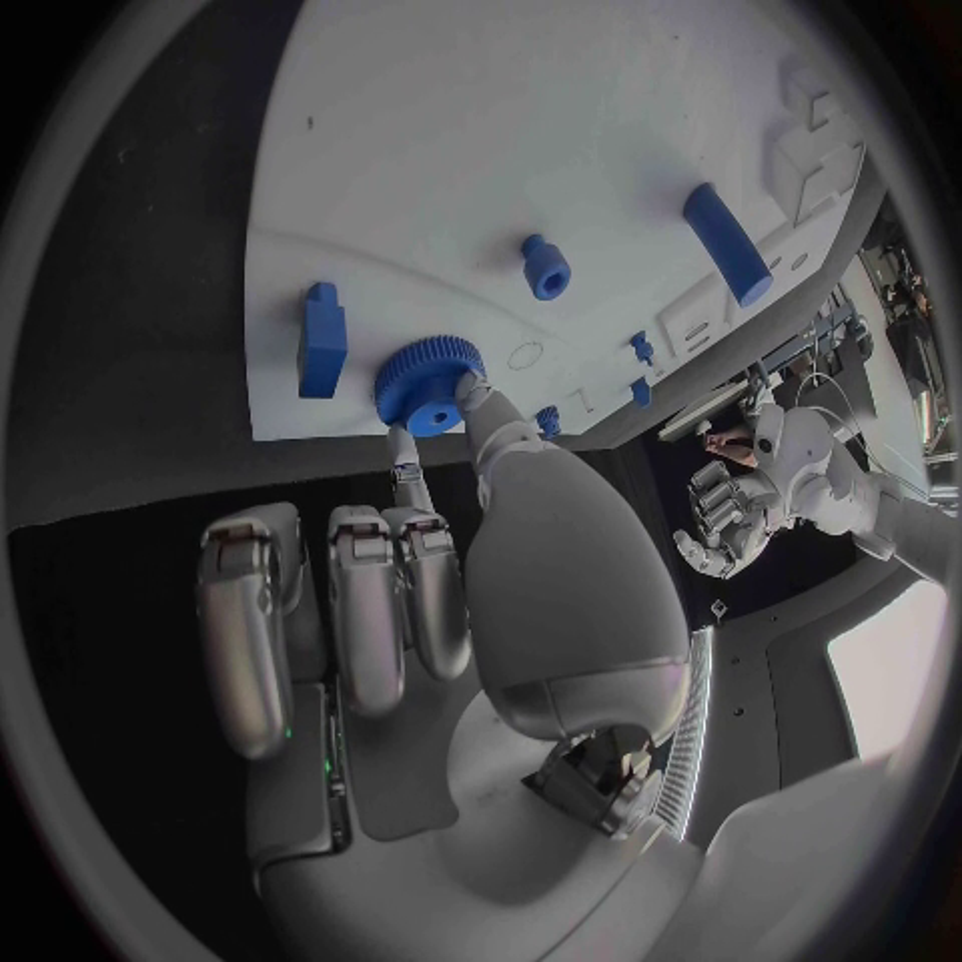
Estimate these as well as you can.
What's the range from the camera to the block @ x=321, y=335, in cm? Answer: 6.5 cm
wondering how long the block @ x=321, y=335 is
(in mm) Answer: 31 mm
